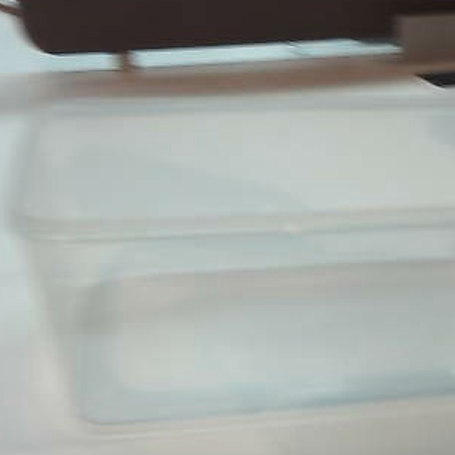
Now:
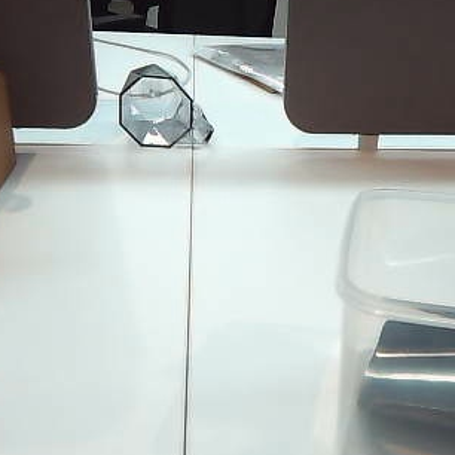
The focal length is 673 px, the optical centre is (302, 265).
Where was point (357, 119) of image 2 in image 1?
[108, 36]
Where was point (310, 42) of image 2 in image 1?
out of view
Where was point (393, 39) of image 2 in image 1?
out of view
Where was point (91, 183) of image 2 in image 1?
out of view
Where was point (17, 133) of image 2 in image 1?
out of view
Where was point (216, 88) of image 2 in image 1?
out of view
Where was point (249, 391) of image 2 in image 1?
out of view
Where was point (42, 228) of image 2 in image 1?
out of view
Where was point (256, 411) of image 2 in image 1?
out of view
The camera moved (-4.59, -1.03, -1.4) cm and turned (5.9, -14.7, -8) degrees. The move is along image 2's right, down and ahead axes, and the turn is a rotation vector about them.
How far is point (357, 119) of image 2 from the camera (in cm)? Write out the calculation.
Same point in image 1: (108, 36)
Lens distortion: small
Without the rotation = (108, 36) rotated by (-5.9, 14.7, 8) degrees = (315, 106)
Shift in x = 315 - 357 = -42 px
Pixels from centre = 315 - 302 = 13 px
Depth = (focal length · move right - pixels from centre · move ahead) / shift = (673 · (-4.59) - 13 · (-1.4)) / (-42) = (-3089.07 - (-18.2)) / (-42) = -3070.87 / (-42) = 73.1 cm
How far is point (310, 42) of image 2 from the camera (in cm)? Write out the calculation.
Same point in image 1: out of view, so can't triangulate
Depth by eye ≈ 69.6 cm
